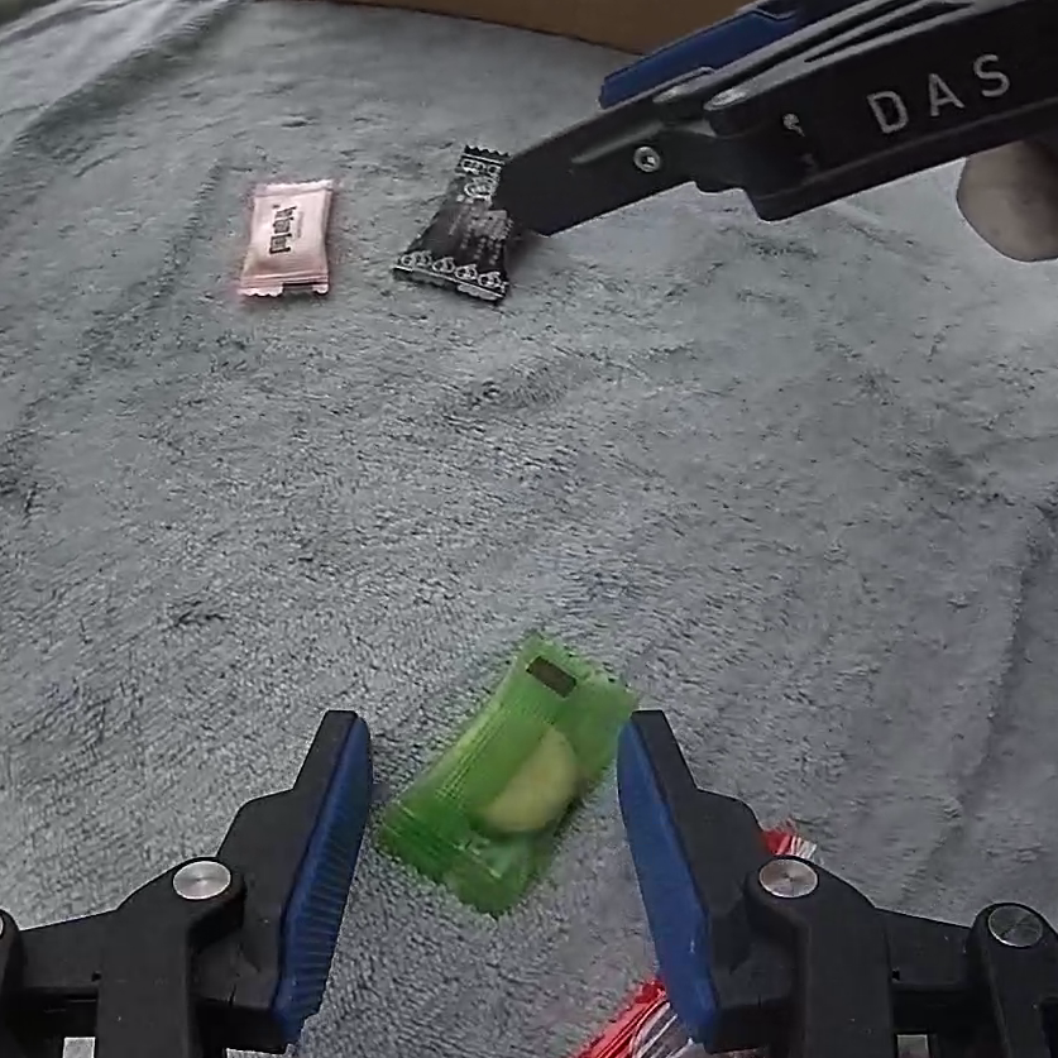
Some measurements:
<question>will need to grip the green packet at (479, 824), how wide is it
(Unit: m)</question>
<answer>roughly 0.022m</answer>
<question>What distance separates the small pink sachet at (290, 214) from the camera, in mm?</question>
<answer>About 186mm from the camera.</answer>
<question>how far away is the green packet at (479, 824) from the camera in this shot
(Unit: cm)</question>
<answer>It's 11.9cm away.</answer>
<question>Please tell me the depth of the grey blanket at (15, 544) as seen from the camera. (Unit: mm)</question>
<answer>138mm, roughly.</answer>
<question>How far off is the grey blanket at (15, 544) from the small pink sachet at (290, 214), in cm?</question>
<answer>Roughly 10.8cm.</answer>
